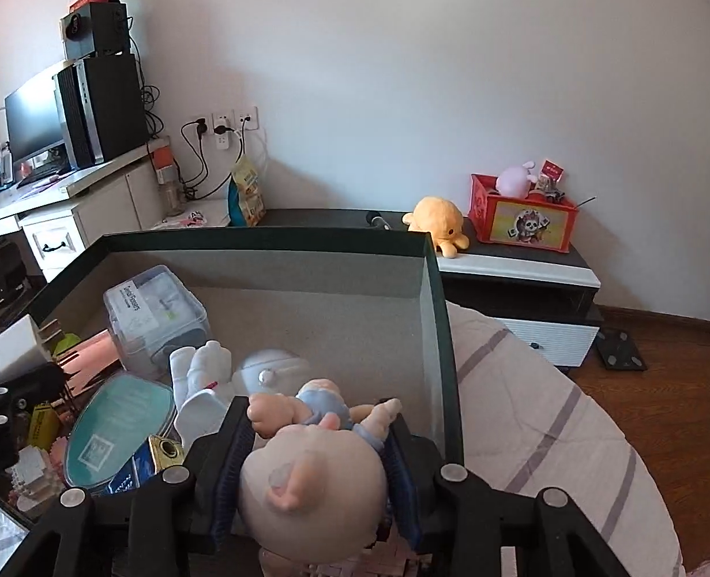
Is it the point at (220, 361) or the point at (386, 138) that's closer to the camera? Use a full sentence.
Of the point at (220, 361) and the point at (386, 138), the shallower in depth is the point at (220, 361).
How far away does the point at (295, 183) sit from the point where this was shot? Use a full sentence.
Looking through the camera, the point at (295, 183) is about 1.224 m away.
Work out how far the point at (333, 53) is from the camera's viewpoint. Tell me briefly.
The point at (333, 53) is at a depth of 0.968 m.
The point at (587, 459) or the point at (59, 539), which one's closer? Use a full sentence.
Between the point at (59, 539) and the point at (587, 459), the one that comes first in depth is the point at (59, 539).
